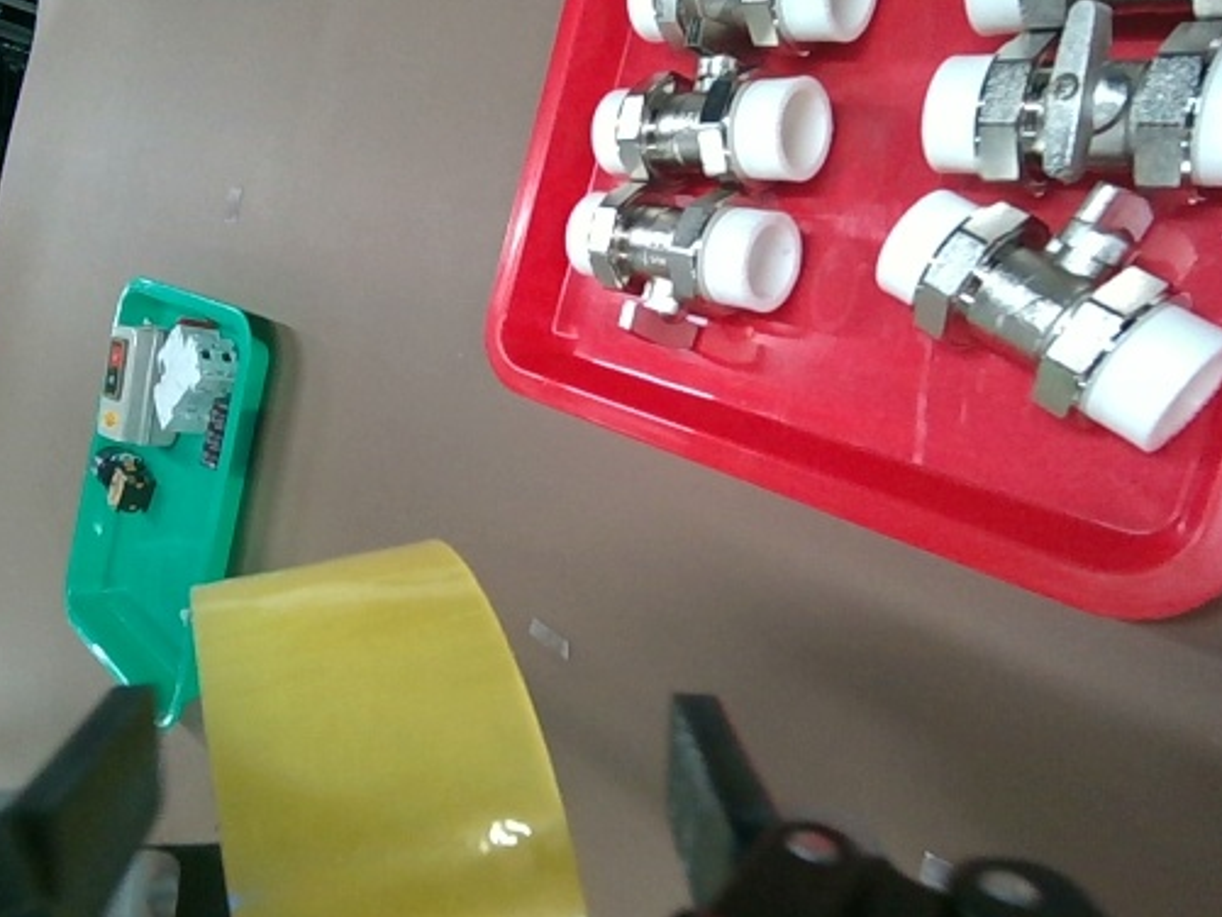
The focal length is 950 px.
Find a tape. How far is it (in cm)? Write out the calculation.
Location: (391, 764)
Edge pixels: (216, 788), (544, 745)
Apparent span = sqrt((544 - 216)^2 + (788 - 745)^2) = 331 px
Real span: about 5.3 cm
Depth = focal length * real span / apparent span = 950 * 5.3 / 331 = 15.2 cm
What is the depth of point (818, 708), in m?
0.373
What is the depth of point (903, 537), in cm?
33.6
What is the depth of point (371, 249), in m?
0.633
